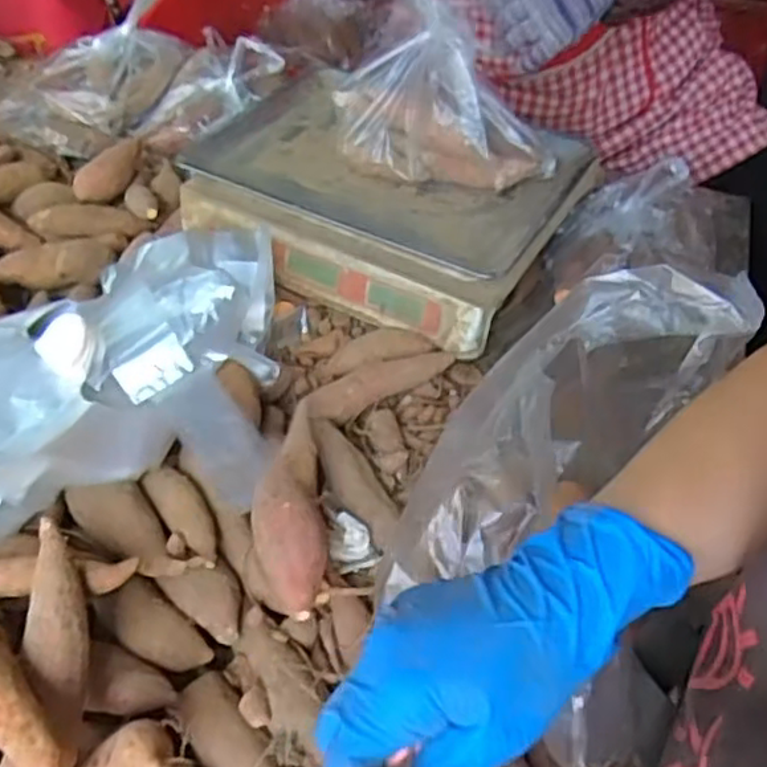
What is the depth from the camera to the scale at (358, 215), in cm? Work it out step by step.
Edge pixels: (189, 144), (526, 272)
Actual span across the view ~ 35.2 cm
Apparent span = sqrt((526 - 189)**2 + (272 - 144)**2) = 360 px
Focal length ~ 780 px
Distance = focal length * actual span / apparent span = 780 * 35.2 / 360 = 76.3 cm
